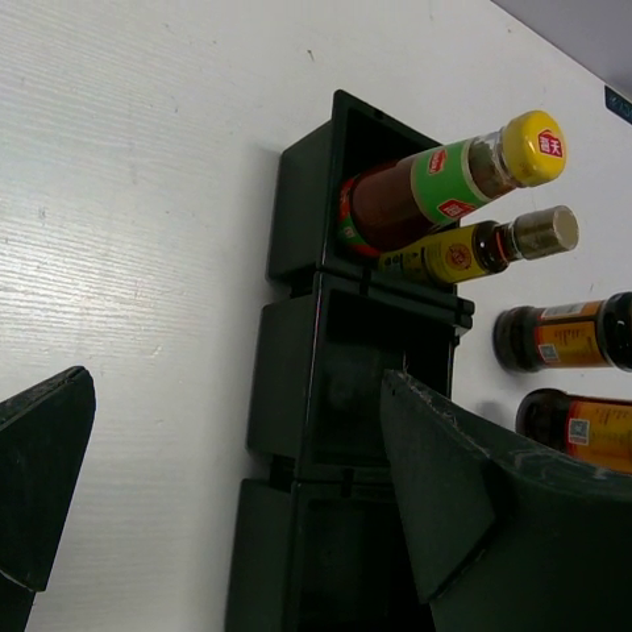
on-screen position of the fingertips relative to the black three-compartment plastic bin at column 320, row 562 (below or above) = above
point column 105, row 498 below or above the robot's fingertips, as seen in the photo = below
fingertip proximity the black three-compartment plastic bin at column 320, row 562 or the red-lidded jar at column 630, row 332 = black three-compartment plastic bin
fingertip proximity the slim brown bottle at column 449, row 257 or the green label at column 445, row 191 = green label
